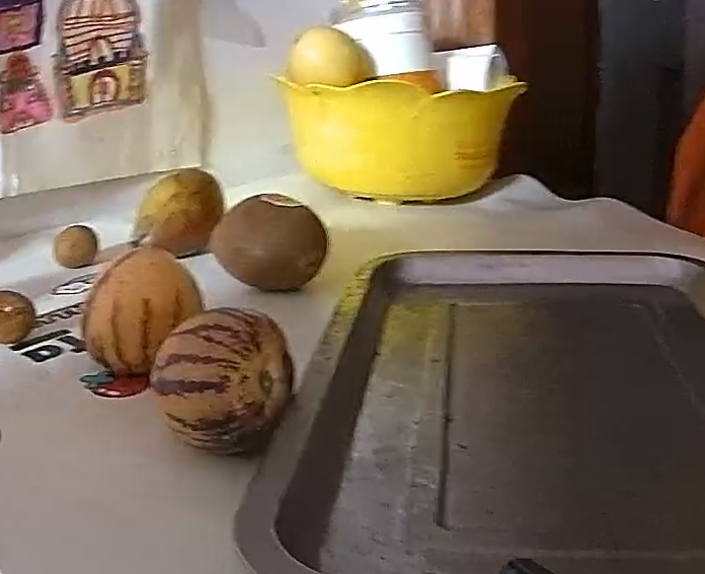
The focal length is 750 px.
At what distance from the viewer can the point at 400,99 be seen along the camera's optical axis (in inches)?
21.22

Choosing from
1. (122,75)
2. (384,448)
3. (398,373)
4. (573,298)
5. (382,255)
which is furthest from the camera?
(122,75)

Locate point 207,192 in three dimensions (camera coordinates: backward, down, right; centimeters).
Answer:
(-46.5, -6.0, -8.9)

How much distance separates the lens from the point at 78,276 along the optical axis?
1.431 feet

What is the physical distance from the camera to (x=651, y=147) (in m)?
0.851

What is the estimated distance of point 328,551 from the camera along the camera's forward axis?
20.0 centimetres

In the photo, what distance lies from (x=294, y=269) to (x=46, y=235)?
0.222m

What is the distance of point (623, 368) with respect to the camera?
313mm

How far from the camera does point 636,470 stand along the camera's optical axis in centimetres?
23.5

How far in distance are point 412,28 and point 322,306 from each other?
0.961 feet

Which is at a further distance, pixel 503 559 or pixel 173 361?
pixel 173 361

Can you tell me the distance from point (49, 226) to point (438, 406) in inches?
14.39

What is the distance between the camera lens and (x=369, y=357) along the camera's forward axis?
0.321m

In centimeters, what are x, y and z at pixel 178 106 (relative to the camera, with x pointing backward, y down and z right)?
(-59.8, -14.9, -13.8)

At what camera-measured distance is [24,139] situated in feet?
1.618

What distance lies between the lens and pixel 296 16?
677 mm

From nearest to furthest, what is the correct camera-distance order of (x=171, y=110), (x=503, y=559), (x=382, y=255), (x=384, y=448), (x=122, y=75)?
(x=503, y=559), (x=384, y=448), (x=382, y=255), (x=122, y=75), (x=171, y=110)

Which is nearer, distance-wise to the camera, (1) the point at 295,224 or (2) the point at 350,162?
(1) the point at 295,224

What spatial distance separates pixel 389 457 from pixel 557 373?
3.90 inches

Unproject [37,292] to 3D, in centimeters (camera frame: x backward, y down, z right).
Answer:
(-40.7, 0.0, -17.8)

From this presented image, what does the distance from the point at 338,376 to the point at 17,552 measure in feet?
0.446

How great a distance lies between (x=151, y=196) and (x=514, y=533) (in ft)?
1.075
